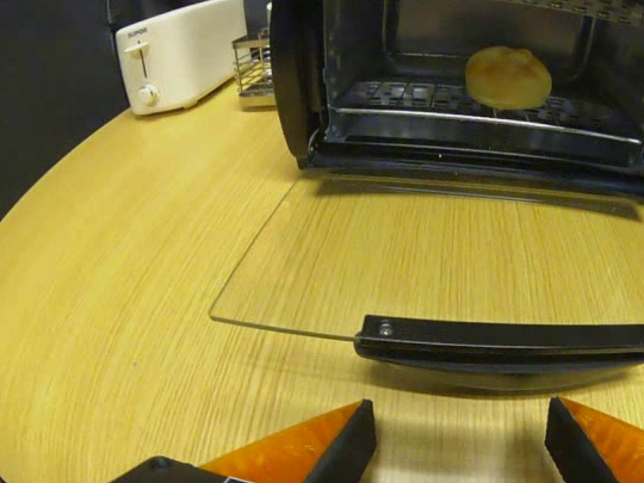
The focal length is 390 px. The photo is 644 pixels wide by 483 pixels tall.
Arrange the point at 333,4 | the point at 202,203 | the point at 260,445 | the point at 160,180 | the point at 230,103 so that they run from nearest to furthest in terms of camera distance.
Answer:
1. the point at 260,445
2. the point at 333,4
3. the point at 202,203
4. the point at 160,180
5. the point at 230,103

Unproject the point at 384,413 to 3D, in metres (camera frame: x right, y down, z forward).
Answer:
(0.022, 0.085, 0.150)

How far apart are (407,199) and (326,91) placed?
0.347ft

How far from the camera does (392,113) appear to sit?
253mm

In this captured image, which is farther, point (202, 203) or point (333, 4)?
point (202, 203)

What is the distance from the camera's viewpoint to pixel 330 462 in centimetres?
10.1

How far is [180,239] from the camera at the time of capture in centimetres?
27.0

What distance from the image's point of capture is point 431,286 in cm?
19.6

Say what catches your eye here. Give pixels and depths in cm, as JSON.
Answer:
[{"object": "door handle", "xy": [511, 338], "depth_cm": 13.0}, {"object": "toaster oven", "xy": [299, 66], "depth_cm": 23.4}]

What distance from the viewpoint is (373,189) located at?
0.272 m

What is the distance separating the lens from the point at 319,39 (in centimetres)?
22.1

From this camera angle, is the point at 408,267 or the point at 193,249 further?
the point at 193,249

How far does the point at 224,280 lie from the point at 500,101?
9.01 inches

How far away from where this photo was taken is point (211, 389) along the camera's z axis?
0.175 metres

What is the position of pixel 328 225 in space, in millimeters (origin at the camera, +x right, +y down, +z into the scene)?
(4, -11, 250)

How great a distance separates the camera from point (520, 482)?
110 mm

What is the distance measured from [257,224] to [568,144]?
227 millimetres

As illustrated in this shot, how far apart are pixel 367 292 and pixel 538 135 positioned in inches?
6.68
